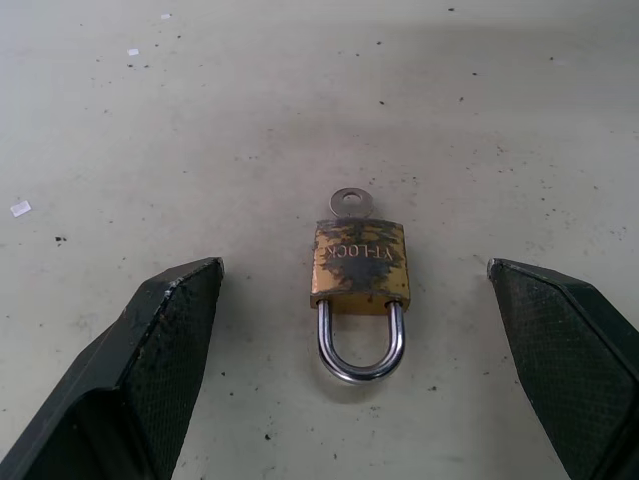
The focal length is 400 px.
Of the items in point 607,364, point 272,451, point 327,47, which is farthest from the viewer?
point 327,47

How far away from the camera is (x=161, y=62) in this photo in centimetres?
16.3

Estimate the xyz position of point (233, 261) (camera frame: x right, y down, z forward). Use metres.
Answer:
(-0.023, 0.006, 0.108)

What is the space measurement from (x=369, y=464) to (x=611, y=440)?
0.043m

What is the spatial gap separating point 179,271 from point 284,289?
27 mm

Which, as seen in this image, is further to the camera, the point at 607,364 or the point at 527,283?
the point at 527,283

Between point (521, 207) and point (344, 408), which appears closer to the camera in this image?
point (344, 408)

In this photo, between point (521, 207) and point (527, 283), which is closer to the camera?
point (527, 283)

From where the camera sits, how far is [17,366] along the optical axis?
0.091 metres

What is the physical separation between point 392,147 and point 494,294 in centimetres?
5.8

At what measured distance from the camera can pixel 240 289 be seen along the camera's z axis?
103 millimetres

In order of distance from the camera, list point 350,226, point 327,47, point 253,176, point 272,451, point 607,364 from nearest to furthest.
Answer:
point 607,364 < point 272,451 < point 350,226 < point 253,176 < point 327,47

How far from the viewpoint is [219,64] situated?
0.161 meters

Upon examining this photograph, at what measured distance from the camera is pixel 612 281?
104mm

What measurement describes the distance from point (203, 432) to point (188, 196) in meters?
0.068

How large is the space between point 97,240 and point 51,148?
0.048 m

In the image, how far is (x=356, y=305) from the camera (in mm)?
96

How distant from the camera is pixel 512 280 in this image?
0.091 metres

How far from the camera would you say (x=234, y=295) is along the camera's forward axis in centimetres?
10.2

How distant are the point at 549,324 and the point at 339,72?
0.399ft

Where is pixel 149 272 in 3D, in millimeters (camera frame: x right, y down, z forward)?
(-46, 8, 106)

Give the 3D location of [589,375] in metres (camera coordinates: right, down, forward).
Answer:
(0.045, 0.023, 0.065)

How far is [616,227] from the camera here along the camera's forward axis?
0.376ft
